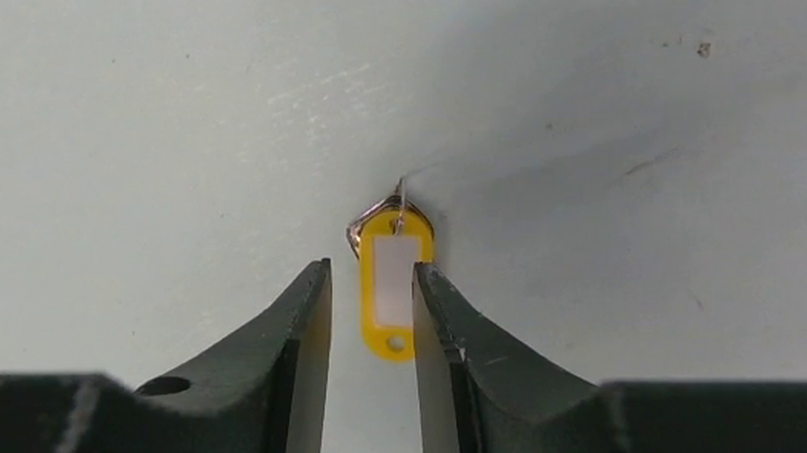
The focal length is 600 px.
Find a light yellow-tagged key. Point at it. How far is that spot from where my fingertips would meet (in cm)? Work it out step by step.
Where the fingertips would meet: pixel (371, 275), depth ≈ 14.9 cm
Light yellow-tagged key: pixel (391, 237), depth ≈ 17.7 cm
Ahead = object depth - fingertip depth = 17.7 - 14.9 = 2.8 cm
Right of the fingertips ≈ 0.6 cm
Down from the fingertips ≈ -0.8 cm
Distance = sqrt(ahead^2 + right^2 + down^2) = sqrt(2.8^2 + 0.6^2 + (-0.8)^2) = 3.0 cm
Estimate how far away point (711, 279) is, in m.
0.174
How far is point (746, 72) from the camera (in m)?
0.166
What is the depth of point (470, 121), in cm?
17.6
